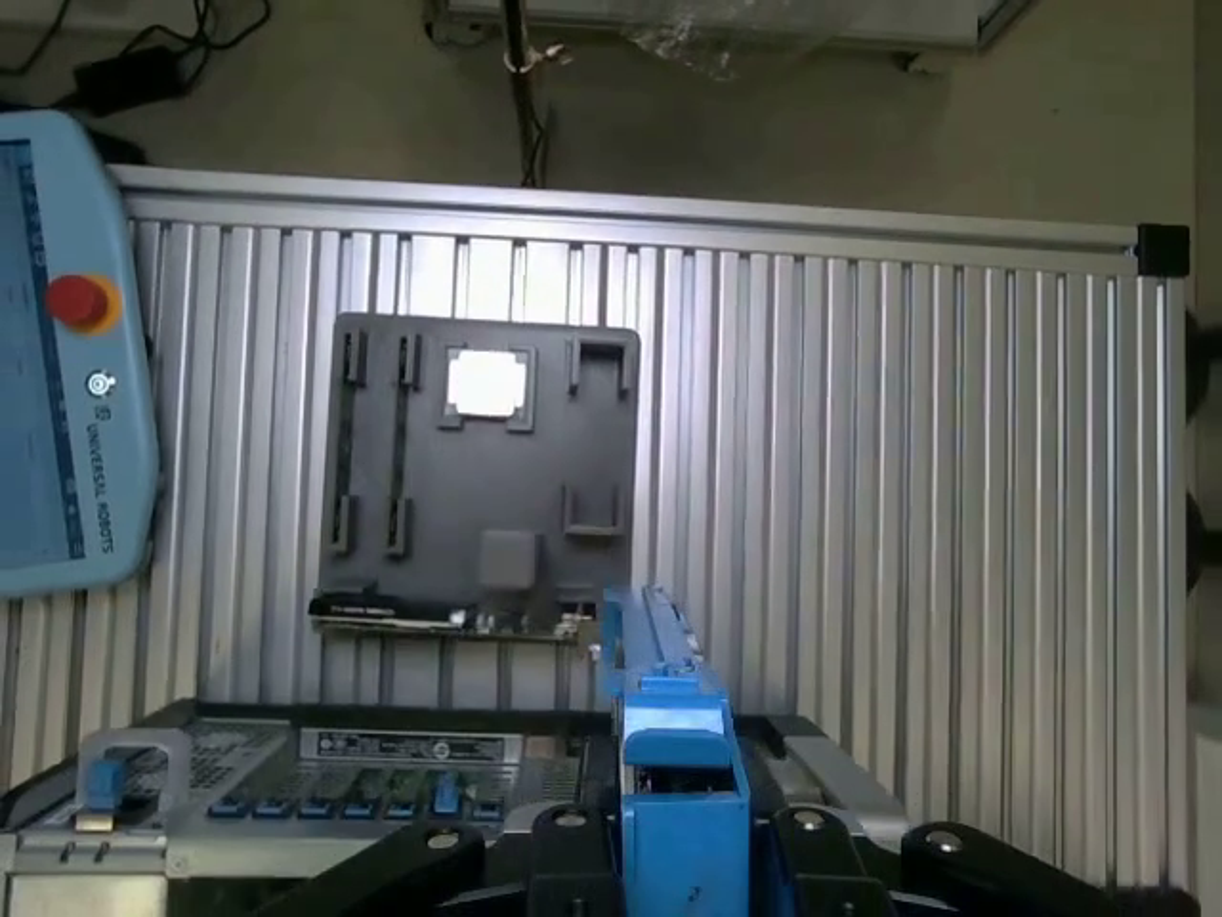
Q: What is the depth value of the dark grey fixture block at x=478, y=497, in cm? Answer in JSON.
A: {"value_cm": 50}
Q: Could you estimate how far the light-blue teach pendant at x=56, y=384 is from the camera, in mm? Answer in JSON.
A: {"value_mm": 458}
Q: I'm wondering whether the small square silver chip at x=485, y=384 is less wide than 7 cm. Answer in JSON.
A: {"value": true}
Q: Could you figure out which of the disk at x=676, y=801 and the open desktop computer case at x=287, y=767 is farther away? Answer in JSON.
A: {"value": "open desktop computer case"}
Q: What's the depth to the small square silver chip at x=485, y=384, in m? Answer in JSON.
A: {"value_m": 0.49}
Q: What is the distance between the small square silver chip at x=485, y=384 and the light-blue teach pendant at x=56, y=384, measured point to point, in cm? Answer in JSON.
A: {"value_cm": 26}
